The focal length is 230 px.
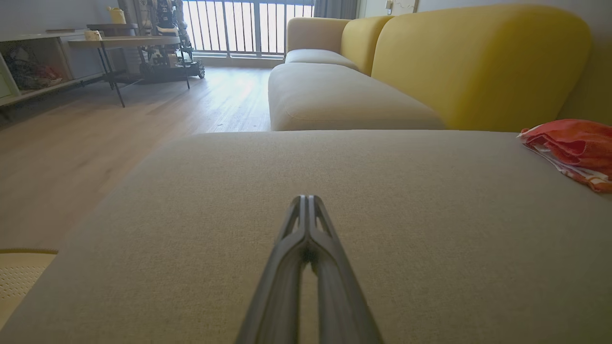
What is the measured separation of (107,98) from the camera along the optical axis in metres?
1.967

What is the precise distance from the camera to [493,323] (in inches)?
7.83

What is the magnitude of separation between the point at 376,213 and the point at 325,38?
2.924 meters

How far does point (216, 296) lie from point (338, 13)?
13.312 feet

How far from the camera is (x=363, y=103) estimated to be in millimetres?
790

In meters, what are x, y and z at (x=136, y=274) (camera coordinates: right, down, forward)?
(-0.160, 0.087, 0.215)

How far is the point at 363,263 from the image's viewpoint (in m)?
0.232

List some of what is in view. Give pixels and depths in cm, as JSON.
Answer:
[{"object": "side table", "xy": [134, 41], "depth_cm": 173.5}]

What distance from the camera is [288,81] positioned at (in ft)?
3.488

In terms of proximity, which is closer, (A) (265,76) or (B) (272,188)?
(B) (272,188)

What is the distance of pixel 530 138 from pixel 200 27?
14.299 ft

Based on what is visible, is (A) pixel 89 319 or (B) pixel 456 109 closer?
(A) pixel 89 319

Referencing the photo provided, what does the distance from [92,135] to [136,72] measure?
70.92 inches

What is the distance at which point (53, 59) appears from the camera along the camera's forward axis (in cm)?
172.1

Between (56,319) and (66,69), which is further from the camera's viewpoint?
(66,69)

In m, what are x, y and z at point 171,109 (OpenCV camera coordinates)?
(-1.045, -0.573, 1.798)

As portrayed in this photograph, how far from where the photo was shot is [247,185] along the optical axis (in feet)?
1.066

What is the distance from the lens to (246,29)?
3.575 metres
